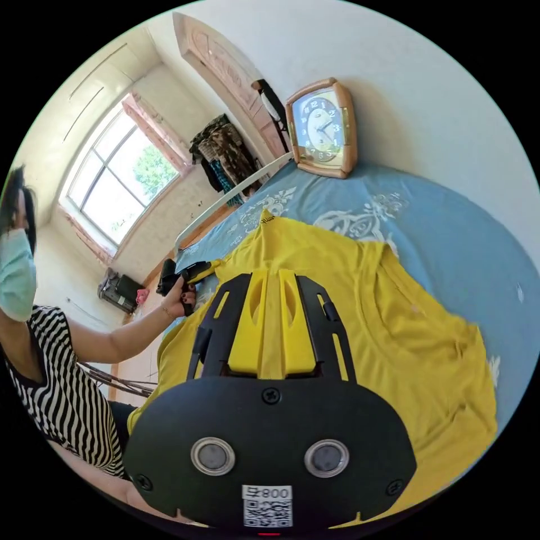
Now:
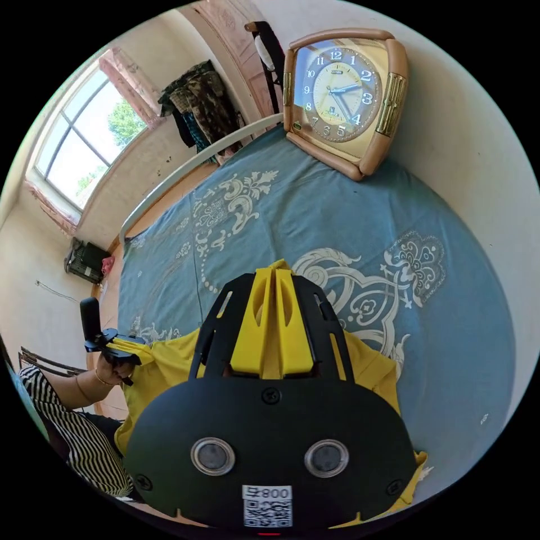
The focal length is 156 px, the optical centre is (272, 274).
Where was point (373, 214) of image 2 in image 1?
[355, 190]
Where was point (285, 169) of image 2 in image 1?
[300, 184]
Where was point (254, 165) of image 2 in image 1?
[279, 187]
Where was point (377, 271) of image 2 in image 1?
[361, 212]
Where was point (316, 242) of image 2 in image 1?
[324, 210]
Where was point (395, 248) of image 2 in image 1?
[370, 200]
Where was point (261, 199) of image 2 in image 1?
[288, 202]
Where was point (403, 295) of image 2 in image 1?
[381, 216]
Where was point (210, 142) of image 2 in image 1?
[236, 184]
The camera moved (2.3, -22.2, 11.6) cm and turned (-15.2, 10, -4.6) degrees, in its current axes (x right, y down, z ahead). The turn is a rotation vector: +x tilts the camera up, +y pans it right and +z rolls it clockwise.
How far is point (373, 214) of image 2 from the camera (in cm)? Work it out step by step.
Match in image 1: (355, 190)
Lens distortion: too large to triangulate
Depth by eye ~ 23.5 cm
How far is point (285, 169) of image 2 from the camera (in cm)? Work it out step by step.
Match in image 1: (300, 184)
Lens distortion: too large to triangulate
Depth by eye ~ 35.8 cm
